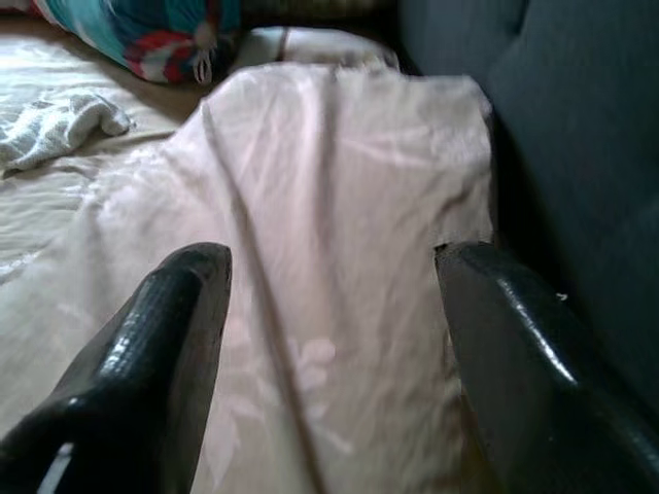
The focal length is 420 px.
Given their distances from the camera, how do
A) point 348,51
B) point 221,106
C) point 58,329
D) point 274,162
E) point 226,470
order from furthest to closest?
point 348,51
point 221,106
point 274,162
point 58,329
point 226,470

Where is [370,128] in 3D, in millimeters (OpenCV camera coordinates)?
(44, -120, 428)

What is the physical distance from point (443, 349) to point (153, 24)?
2.039 feet

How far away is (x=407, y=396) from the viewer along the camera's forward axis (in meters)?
0.227

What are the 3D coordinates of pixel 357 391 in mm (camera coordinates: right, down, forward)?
(17, 81, 228)

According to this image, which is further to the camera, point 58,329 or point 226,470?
point 58,329

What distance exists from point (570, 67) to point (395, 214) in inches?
8.22

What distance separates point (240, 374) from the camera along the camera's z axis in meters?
0.239

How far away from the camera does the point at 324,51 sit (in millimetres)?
729

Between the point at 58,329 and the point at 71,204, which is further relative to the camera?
the point at 71,204

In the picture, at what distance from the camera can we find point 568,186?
371mm

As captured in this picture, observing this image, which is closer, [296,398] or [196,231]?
[296,398]

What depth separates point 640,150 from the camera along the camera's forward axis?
299 millimetres

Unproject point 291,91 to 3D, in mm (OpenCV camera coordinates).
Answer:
(-43, -185, 499)

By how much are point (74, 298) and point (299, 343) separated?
164mm

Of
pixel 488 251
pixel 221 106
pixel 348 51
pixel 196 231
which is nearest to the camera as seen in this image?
pixel 488 251

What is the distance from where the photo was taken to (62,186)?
550 mm

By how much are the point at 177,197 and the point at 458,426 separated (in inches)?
11.12

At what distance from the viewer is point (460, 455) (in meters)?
0.218

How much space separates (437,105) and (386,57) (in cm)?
37.9

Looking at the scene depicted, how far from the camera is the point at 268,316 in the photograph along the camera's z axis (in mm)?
265

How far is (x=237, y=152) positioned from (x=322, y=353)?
24.3cm

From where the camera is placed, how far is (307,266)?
29.5 cm
